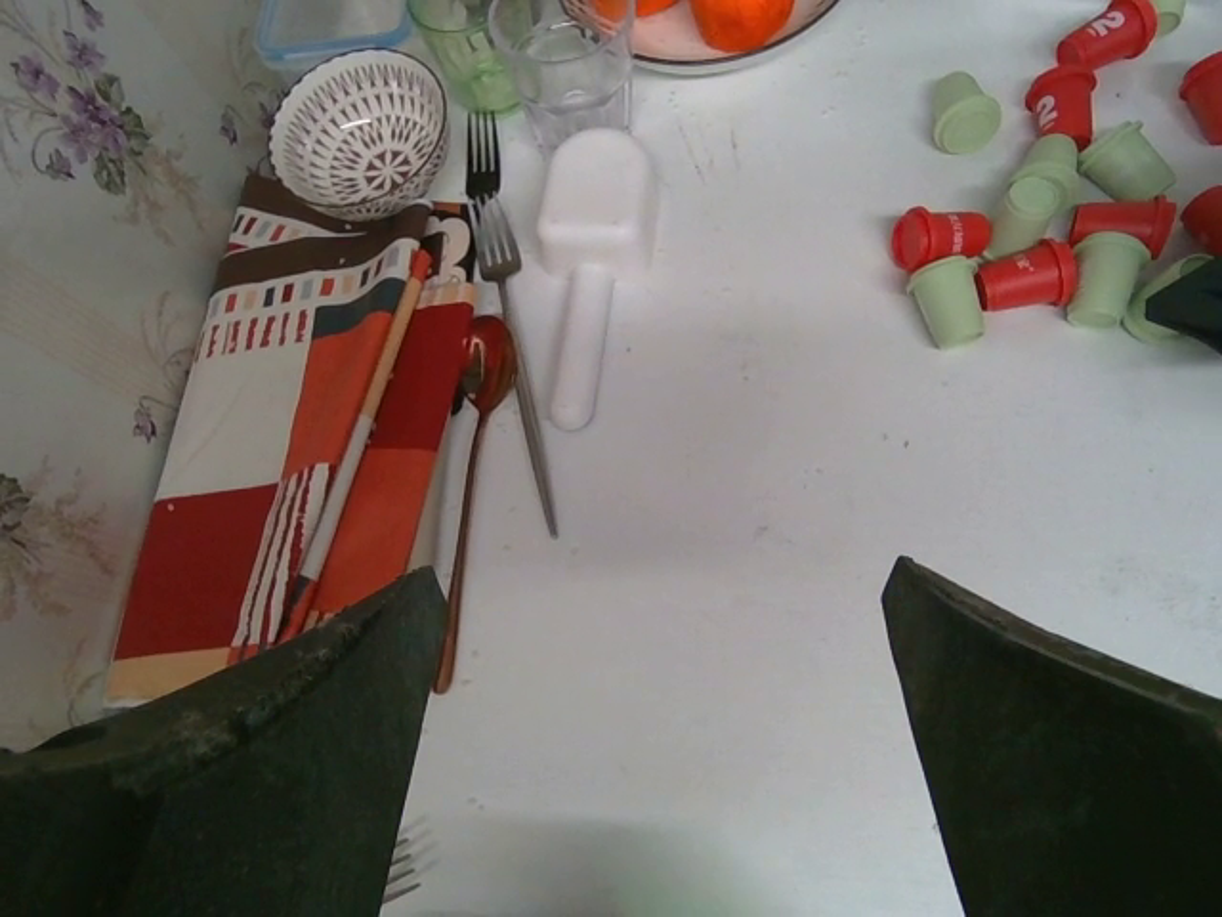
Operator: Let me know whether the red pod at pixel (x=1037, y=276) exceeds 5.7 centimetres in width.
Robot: no
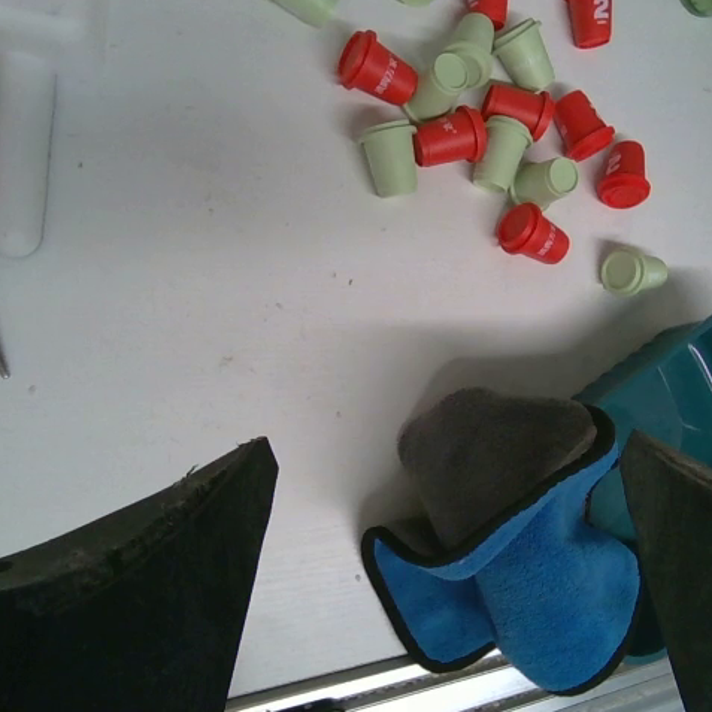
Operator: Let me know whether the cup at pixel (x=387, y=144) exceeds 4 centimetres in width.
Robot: no
